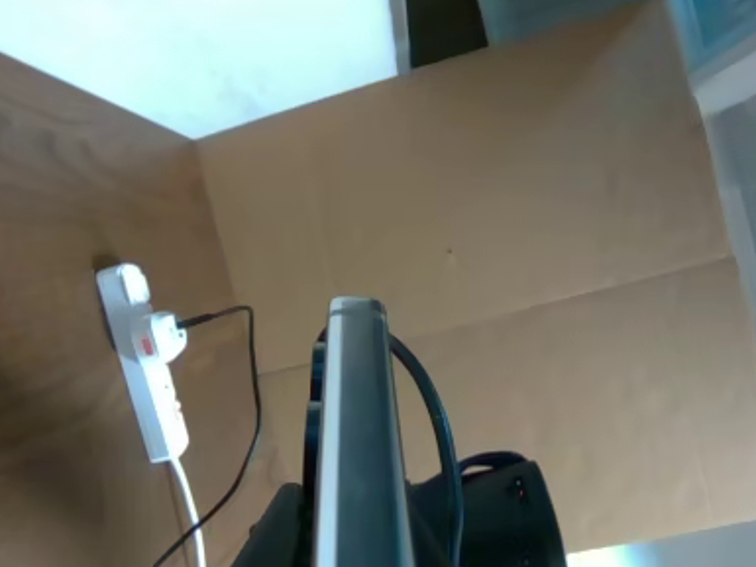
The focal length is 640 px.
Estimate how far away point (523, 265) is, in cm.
99.6
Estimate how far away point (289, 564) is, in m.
0.071
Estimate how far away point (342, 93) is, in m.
1.019
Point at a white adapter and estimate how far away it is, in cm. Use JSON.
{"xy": [148, 338], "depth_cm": 62.3}
